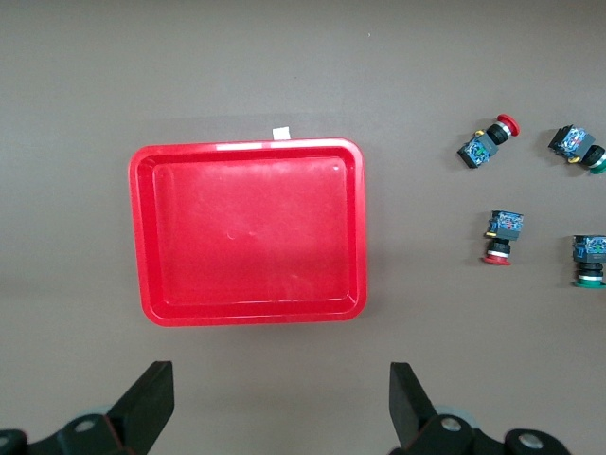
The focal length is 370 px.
Query: Find the distance between the point at (248, 98) and the camera.
Result: Seen from the camera, the point at (248, 98) lies at a depth of 52.7 cm.
Query: Please report the distance between the lens and the point at (276, 305).
Result: The point at (276, 305) has a depth from the camera of 55.7 cm.
Query: depth of the point at (413, 206)
Result: In this image, the depth of the point at (413, 206) is roughly 54.8 cm.
Query: The point at (389, 247) is how far from the camera?
Result: From the lens, the point at (389, 247) is about 55.5 cm away.
Query: please estimate depth for the point at (90, 27)
Result: In camera coordinates, the point at (90, 27) has a depth of 51.6 cm.
Query: how far away is the point at (195, 290) from the camera in this shot
Result: The distance between the lens and the point at (195, 290) is 56.2 cm.
